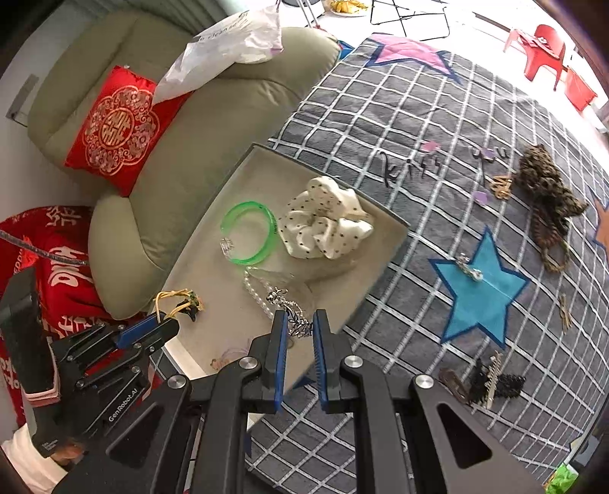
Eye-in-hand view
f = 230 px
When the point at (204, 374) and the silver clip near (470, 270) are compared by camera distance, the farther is the point at (204, 374).
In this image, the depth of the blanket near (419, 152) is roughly 23 cm.
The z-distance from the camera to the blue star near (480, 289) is 19 cm.
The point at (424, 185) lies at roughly 23 cm from the camera.
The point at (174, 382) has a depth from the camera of 6 cm.
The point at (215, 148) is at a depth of 47 cm.
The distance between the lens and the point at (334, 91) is 28 cm.
